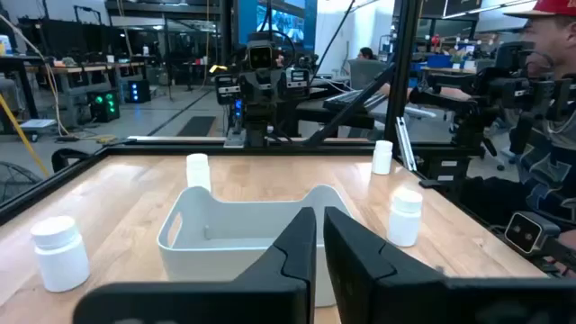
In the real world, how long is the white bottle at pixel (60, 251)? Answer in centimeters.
About 8.0 centimeters.

